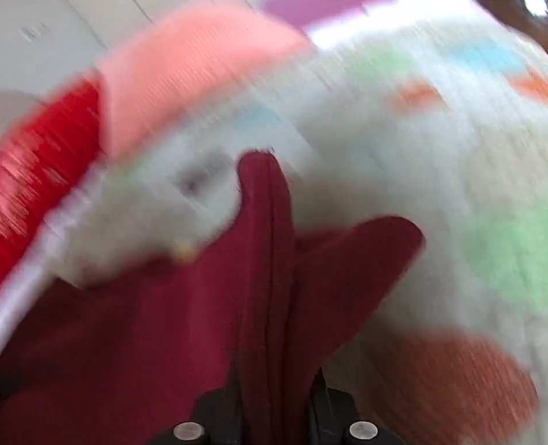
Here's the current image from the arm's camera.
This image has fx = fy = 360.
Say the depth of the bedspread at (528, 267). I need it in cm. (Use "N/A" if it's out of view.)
About 15.6 centimeters.
